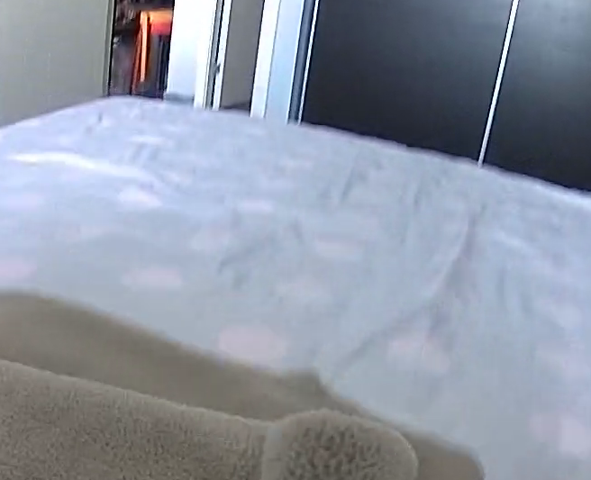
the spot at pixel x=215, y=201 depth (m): 1.08
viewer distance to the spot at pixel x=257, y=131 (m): 1.56
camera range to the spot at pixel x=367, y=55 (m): 2.51
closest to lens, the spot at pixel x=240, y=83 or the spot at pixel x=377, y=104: spot at pixel x=377, y=104
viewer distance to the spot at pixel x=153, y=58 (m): 4.10
